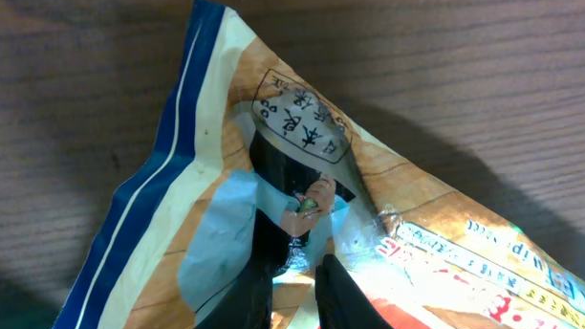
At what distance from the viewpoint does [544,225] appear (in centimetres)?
12.3

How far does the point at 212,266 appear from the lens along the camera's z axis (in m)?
0.08

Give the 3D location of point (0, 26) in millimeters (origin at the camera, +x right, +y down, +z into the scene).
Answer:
(-71, -34, 74)

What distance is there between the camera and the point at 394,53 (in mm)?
92

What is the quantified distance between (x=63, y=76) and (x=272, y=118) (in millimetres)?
56

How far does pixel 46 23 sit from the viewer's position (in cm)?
7.5

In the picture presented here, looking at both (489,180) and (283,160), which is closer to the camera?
(283,160)

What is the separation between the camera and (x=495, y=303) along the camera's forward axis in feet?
0.33

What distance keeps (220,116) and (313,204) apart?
0.03 metres

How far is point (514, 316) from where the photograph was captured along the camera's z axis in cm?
10.2

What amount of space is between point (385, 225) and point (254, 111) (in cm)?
5.0

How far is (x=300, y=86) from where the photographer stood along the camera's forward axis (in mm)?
82

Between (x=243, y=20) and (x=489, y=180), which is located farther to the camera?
(x=489, y=180)

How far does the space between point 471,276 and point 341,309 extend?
58mm

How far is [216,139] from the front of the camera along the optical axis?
7.9 cm

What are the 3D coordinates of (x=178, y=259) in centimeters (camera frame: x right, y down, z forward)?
(-2.9, 2.4, 7.8)

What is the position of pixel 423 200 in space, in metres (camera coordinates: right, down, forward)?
(0.039, 0.011, 0.092)

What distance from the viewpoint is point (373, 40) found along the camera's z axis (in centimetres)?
9.0

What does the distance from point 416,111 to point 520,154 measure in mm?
46

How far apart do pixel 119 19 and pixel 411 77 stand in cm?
8.3
